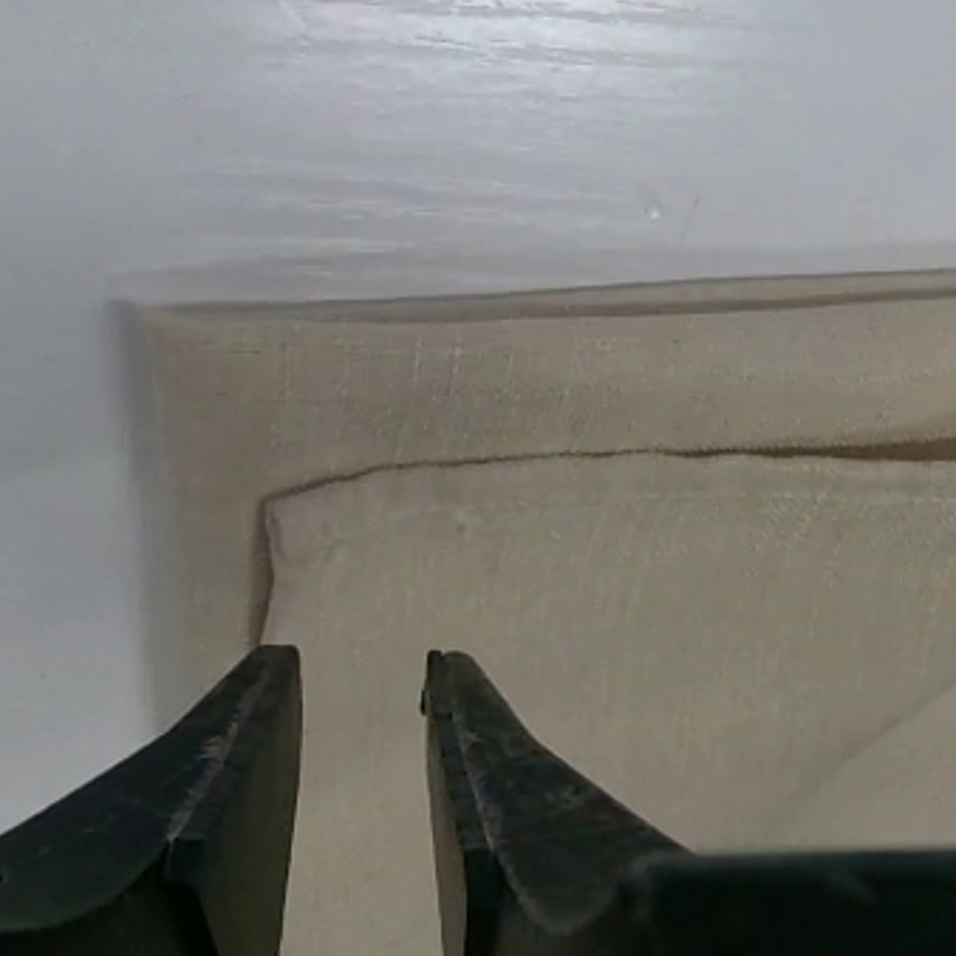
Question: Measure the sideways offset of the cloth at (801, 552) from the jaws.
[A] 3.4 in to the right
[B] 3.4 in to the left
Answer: [A] 3.4 in to the right

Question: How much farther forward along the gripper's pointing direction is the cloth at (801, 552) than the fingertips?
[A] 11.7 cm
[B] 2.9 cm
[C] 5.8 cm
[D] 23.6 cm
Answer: [C] 5.8 cm

